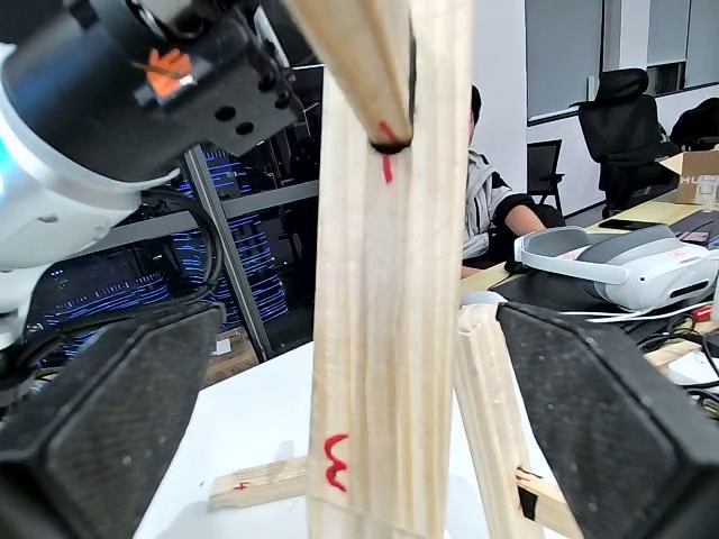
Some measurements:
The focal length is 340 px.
**How far is the surface at (519, 471) beyond the surface at (287, 117) as seen from the camera?
(A) 7.8 cm (B) 5.4 cm (C) 11.3 cm (D) 16.4 cm**
(A)

**What is the direct line distance between the surface at (287, 117) and the surface at (519, 471)?
(A) 11.6 cm (B) 38.8 cm (C) 6.3 cm (D) 21.2 cm**
(D)

**How far away does the surface at (178, 412) sit from the point where this was shot?
(A) 7.7 cm (B) 3.7 cm**
(A)

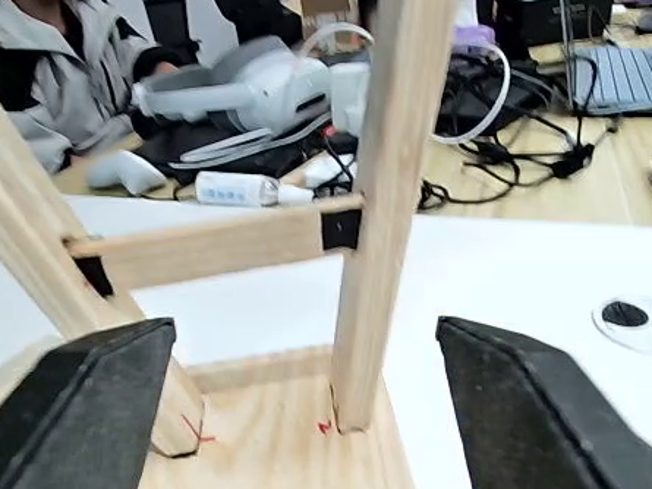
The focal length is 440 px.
**How far is the surface at (630, 236) beyond the surface at (394, 145) as seen from the camera?
(A) 12.9 cm (B) 21.2 cm**
(B)

**What is the direct line distance between the surface at (353, 65) and the surface at (394, 145)?
(A) 131.3 cm (B) 77.4 cm (C) 45.7 cm**
(C)

**How far away does the surface at (85, 141) sit from the point where this was shot?
(A) 127.9 cm (B) 87.0 cm**
(B)

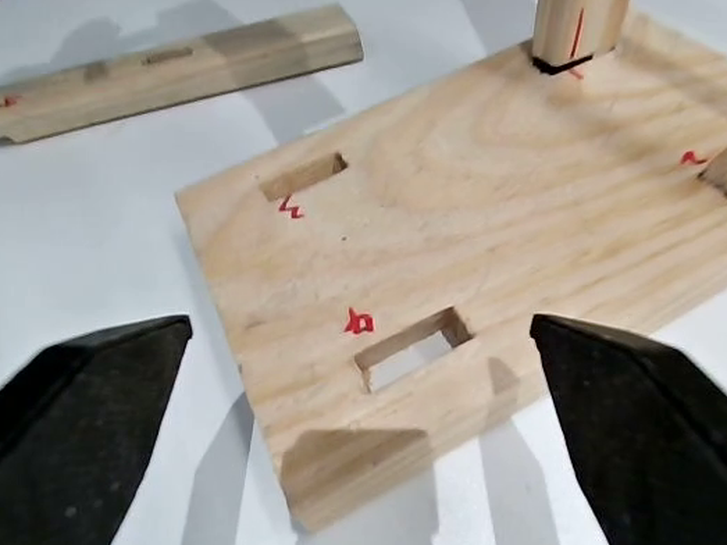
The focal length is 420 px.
**How far is the surface at (232, 85) beyond the surface at (444, 118) as seen from the camera?
(A) 30.7 cm (B) 3.2 cm (C) 6.8 cm (D) 14.5 cm**
(C)

**What is the direct line distance between the surface at (587, 232) and the surface at (673, 155)?
(A) 5.0 cm (B) 2.3 cm (C) 1.1 cm**
(A)

**How far away does the surface at (587, 232) sit from the point where this was shot?
(A) 13.9 cm (B) 20.2 cm (C) 29.2 cm (D) 9.6 cm**
(A)

